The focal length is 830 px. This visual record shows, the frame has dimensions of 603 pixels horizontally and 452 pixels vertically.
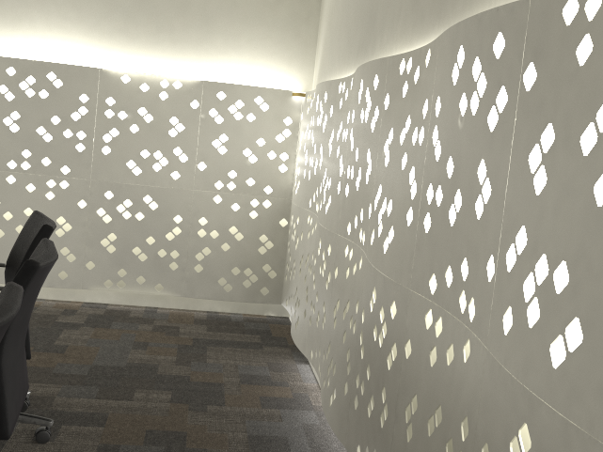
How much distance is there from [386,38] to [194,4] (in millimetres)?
2267

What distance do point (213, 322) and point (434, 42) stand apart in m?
3.08

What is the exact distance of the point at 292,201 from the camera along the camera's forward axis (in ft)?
16.1

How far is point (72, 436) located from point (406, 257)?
1.48 meters

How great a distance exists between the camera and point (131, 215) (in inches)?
202

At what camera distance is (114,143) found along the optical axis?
4.93m

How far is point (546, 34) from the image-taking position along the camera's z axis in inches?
56.1

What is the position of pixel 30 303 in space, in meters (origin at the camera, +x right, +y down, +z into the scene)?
(-0.69, 0.20, 2.15)

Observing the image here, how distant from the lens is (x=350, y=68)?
3818mm

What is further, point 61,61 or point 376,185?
point 61,61

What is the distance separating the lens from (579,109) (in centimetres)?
127

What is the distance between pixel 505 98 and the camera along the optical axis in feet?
5.82

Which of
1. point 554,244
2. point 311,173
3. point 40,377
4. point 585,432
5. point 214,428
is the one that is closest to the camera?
point 585,432

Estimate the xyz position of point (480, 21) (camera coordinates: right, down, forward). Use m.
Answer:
(0.37, -0.42, 1.71)

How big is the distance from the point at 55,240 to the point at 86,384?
161 cm

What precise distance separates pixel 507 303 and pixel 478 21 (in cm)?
62

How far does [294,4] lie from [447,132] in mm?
3396

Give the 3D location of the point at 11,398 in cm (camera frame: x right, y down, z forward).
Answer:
(-72, 43, 211)

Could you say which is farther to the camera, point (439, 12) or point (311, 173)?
point (311, 173)

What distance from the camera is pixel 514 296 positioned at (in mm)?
1422

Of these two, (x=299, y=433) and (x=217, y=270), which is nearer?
(x=299, y=433)

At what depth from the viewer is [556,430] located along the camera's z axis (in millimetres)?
1190

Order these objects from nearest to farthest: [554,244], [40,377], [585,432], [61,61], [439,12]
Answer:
[585,432] < [554,244] < [439,12] < [40,377] < [61,61]
